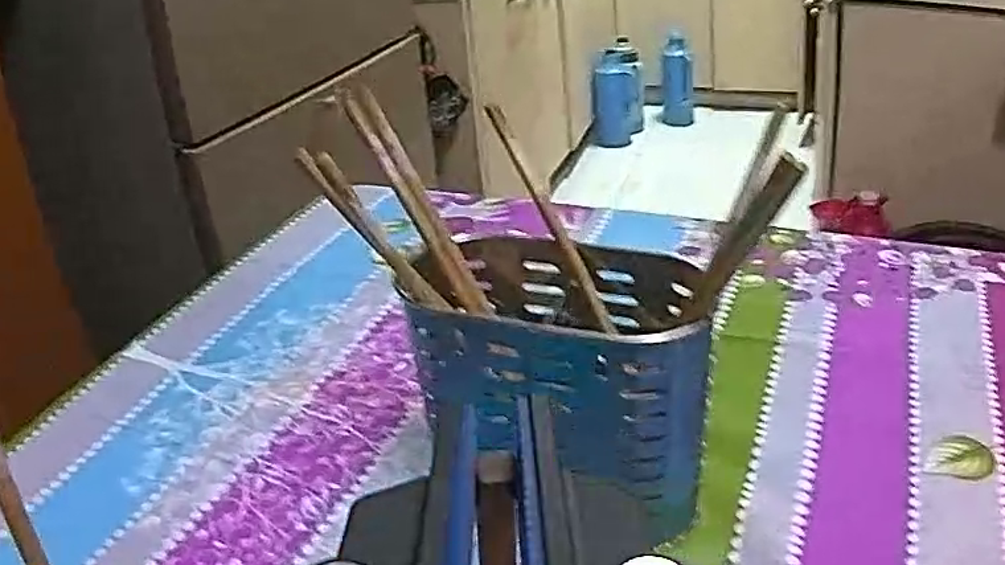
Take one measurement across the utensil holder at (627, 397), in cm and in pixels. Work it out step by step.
Actual size ≈ 13.8 cm
Edge pixels: (417, 368), (705, 402)
Size in pixels = √((705 - 417)² + (402 - 368)²) = 290 px
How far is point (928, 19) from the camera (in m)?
1.427
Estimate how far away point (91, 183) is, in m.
1.065
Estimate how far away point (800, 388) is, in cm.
49.5
